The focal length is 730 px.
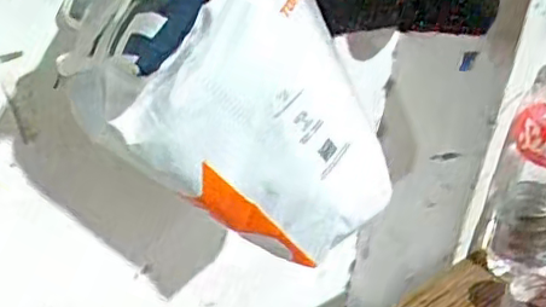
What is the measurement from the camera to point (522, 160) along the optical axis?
37.35 inches

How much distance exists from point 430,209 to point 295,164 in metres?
0.421

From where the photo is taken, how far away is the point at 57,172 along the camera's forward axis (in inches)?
28.80

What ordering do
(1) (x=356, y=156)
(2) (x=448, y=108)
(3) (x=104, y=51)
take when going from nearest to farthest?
1. (3) (x=104, y=51)
2. (1) (x=356, y=156)
3. (2) (x=448, y=108)

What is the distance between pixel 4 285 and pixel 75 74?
274 millimetres

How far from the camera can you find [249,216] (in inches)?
26.92

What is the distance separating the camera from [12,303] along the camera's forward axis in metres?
0.777

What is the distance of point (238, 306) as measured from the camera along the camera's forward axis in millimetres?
1035

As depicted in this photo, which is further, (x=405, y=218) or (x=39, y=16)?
(x=405, y=218)

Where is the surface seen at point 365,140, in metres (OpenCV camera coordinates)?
(0.085, -0.012, 0.666)

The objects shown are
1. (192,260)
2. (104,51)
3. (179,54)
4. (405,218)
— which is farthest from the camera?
(405,218)

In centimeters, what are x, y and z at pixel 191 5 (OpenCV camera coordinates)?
(-6.2, -11.2, 55.3)

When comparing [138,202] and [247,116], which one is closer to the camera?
[247,116]

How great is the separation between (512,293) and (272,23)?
0.557 m

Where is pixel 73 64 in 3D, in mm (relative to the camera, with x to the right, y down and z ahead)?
(-169, -75, 620)

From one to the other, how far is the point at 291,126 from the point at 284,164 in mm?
37

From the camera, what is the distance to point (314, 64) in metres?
0.623

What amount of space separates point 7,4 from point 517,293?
2.328ft

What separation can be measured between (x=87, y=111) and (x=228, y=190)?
0.141 meters

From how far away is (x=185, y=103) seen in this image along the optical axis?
58.9cm

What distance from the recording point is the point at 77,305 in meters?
0.843

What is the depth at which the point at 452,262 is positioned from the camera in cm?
101.0

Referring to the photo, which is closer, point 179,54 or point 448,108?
point 179,54
